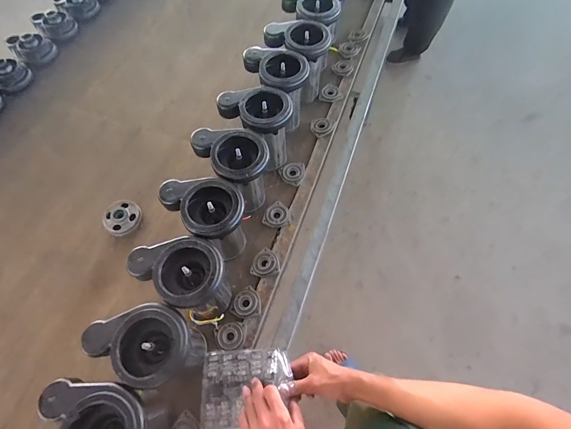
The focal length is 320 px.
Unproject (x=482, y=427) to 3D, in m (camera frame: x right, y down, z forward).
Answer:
(0.245, 0.266, 0.401)

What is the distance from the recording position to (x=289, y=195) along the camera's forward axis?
808 mm

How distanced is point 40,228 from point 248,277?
1.834ft

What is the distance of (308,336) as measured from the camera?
1.50 meters

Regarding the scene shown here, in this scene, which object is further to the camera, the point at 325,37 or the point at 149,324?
the point at 325,37

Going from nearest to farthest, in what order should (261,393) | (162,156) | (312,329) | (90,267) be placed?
(261,393) < (90,267) < (162,156) < (312,329)

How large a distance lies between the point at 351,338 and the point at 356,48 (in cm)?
121.5

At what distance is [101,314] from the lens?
2.244 ft

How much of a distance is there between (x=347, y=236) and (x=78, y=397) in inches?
53.83

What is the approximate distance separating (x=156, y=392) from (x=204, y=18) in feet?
4.13

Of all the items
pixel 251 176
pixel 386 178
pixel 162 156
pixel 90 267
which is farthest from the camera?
pixel 386 178

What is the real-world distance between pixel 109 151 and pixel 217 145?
43.7cm

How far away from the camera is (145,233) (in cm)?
77.8

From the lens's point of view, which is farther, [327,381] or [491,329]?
[491,329]

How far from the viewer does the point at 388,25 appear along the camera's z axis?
3.592ft

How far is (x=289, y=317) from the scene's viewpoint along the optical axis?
0.68 metres

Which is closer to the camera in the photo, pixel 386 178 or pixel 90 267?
pixel 90 267

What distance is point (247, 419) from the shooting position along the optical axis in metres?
0.51

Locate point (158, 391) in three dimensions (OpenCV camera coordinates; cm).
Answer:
(-25.6, 35.7, 63.1)

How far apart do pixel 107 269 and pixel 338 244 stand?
113.9 cm

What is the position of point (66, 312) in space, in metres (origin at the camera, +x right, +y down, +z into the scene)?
(-0.488, 0.218, 0.689)

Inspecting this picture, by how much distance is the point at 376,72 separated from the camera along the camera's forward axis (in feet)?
3.42

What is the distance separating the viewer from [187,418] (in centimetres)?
60.0
